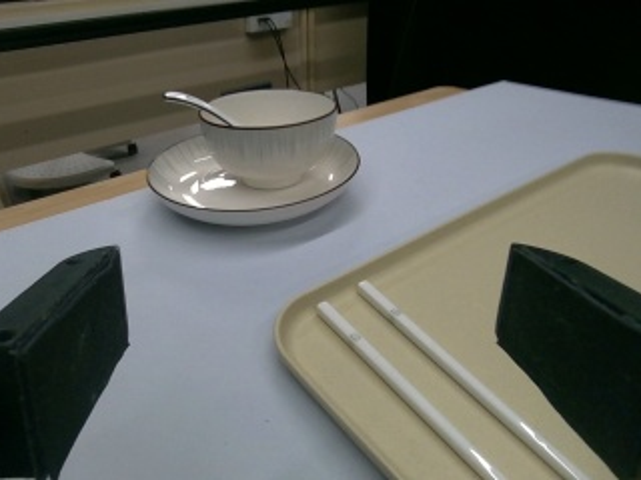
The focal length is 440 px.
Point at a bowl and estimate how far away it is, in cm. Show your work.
Pixel: (265, 151)
Opposite edges: (205, 139), (331, 139)
Apparent span = 331 - 205 = 126 px
Physical span ≈ 10.0 cm
Distance from the camera = focal length · physical span / apparent span = 440 · 10.0 / 126 = 34.9 cm
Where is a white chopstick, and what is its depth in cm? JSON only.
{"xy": [525, 433], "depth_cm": 17.7}
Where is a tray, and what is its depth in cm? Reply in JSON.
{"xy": [601, 213], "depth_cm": 32.0}
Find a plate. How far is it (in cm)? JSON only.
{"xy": [203, 195], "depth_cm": 37.6}
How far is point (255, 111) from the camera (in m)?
0.401
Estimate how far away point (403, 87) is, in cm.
136.7
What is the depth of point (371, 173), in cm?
40.9
